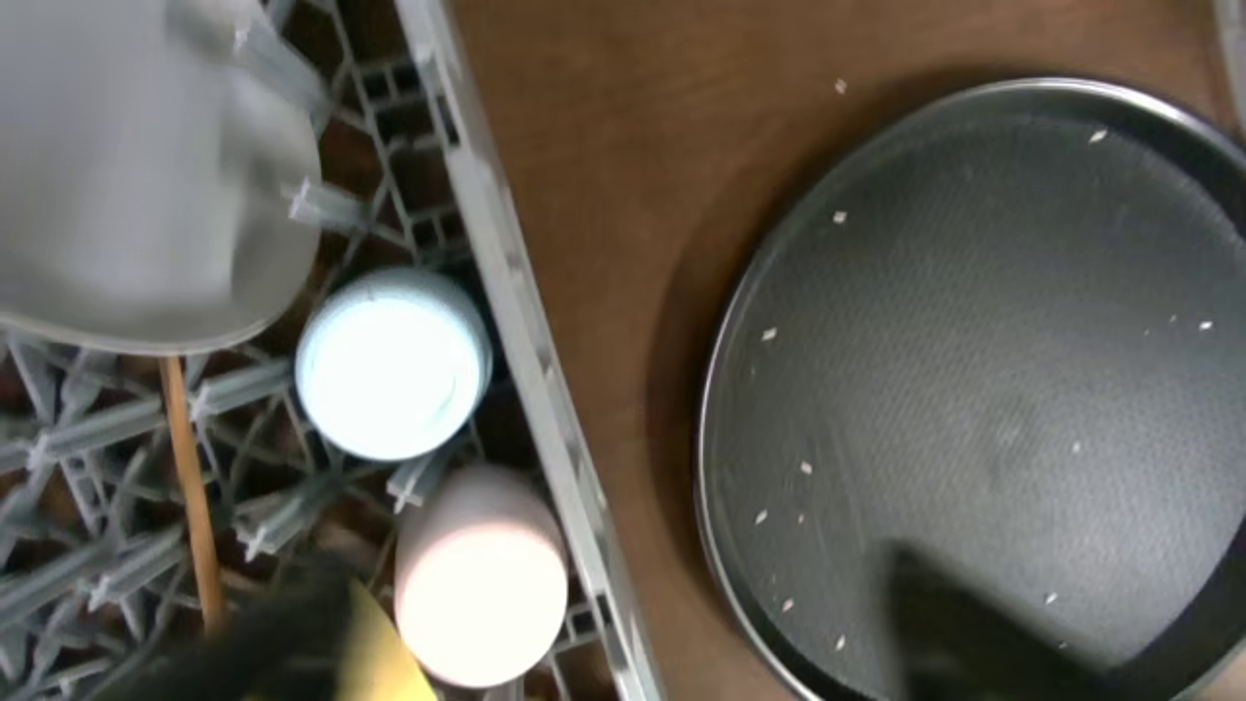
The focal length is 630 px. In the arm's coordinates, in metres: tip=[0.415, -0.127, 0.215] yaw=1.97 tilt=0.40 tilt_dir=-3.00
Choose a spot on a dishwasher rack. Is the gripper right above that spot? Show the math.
Dishwasher rack: pixel (98, 583)
Where the gripper would land: (576, 397)
Offset right in the image ≈ -0.211 m
Offset up in the image ≈ -0.084 m
Image right, in the arm's axes = (cos(yaw), sin(yaw)) = (cos(1.97), sin(1.97)) = (-0.389, 0.921)
Image up, in the arm's axes = (-sin(yaw), cos(yaw)) = (-0.921, -0.389)
Move = offset right × image right + offset up × image up = -0.211 × (-0.389, 0.921) + (-0.084) × (-0.921, -0.389) = (0.159, -0.162) m
Goal = tip + move = (0.415, -0.127) + (0.159, -0.162) = (0.574, -0.289) m
Length of the move = √(0.159² + (-0.162)²) = 0.227 m
Lined up (within 0.02 m)? 0.227 ≥ 0.02, so no
